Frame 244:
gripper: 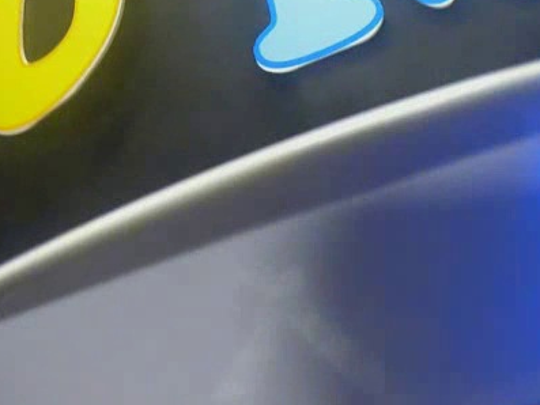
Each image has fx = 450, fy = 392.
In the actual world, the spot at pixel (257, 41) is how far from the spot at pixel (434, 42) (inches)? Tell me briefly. Close to 5.8 inches.
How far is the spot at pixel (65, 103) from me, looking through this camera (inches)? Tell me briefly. About 17.3 inches from the camera.
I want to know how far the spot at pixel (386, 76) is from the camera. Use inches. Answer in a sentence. The camera is 12.9 inches from the spot at pixel (386, 76).
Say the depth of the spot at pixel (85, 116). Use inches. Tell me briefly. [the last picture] About 16.9 inches.
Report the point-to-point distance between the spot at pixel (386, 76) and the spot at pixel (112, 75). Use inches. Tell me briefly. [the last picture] roughly 10.5 inches
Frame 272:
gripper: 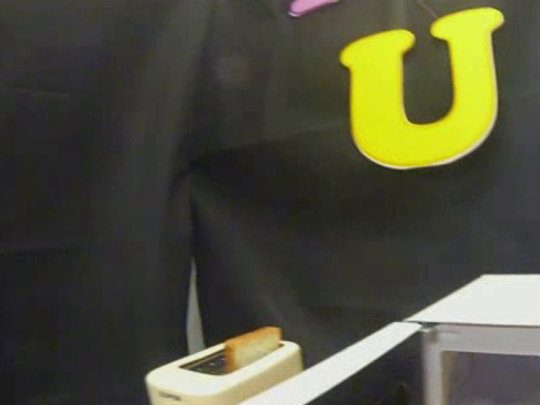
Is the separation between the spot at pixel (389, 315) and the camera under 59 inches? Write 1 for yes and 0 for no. 1
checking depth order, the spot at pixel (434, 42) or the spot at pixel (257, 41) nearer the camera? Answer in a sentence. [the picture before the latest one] The spot at pixel (434, 42) is in front.
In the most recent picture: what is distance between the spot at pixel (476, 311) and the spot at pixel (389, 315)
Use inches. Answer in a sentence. I'd say 15.8 inches.
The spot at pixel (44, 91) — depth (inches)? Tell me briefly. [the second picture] Around 35.0 inches.
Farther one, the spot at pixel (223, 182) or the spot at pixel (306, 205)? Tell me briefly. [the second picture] Probably the spot at pixel (223, 182).
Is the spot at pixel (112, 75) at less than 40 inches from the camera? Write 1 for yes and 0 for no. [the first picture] 1
